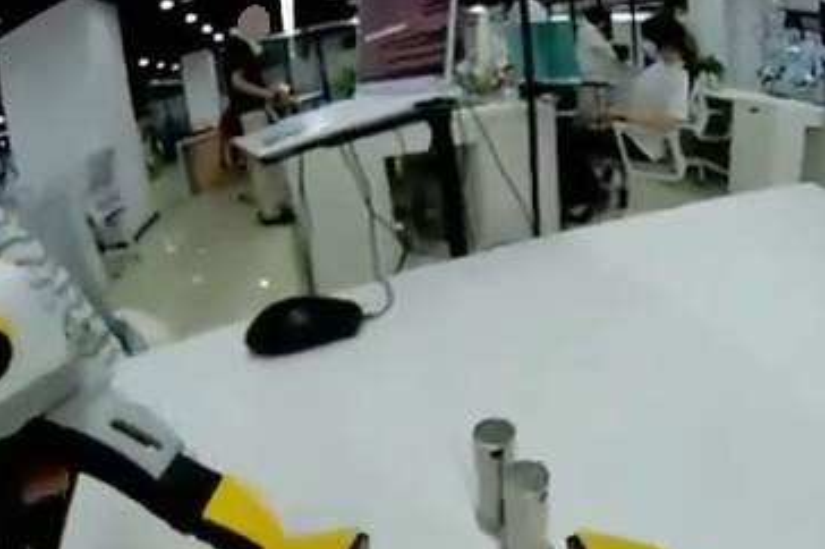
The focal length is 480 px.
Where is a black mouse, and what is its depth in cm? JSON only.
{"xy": [307, 327], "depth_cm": 40.6}
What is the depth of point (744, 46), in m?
3.90
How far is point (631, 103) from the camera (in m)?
1.95
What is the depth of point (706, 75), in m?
3.16
